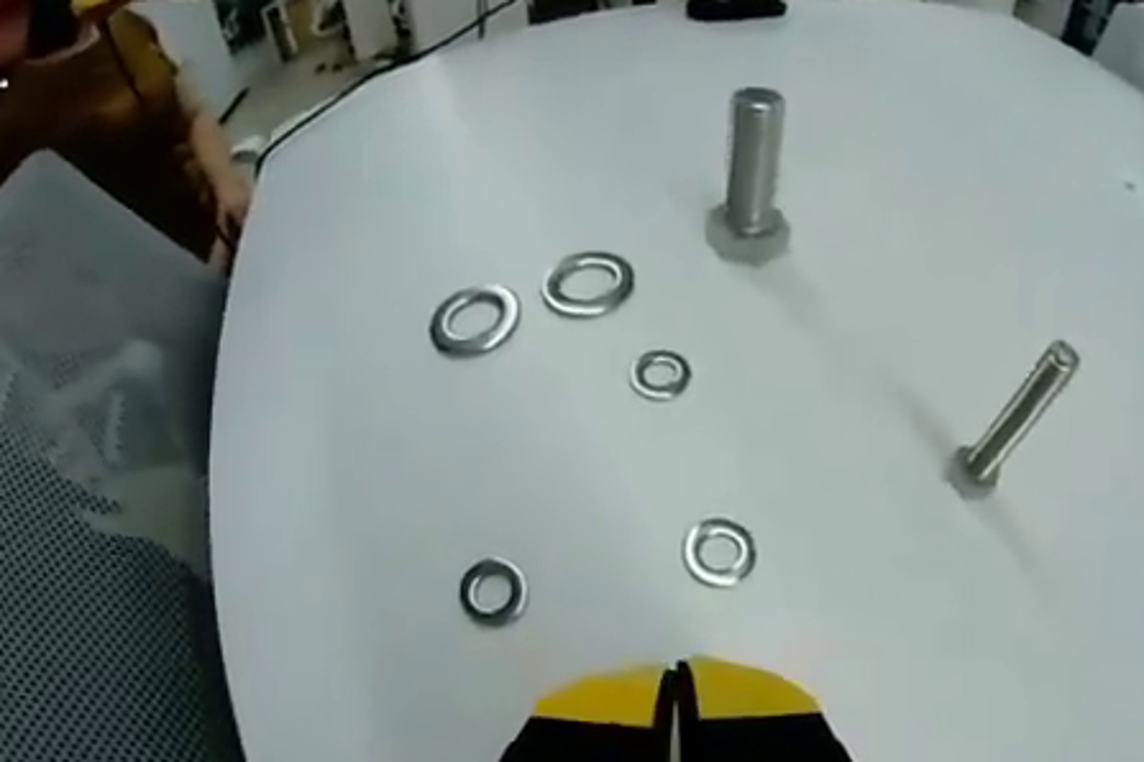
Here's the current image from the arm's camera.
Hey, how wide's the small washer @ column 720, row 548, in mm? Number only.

19

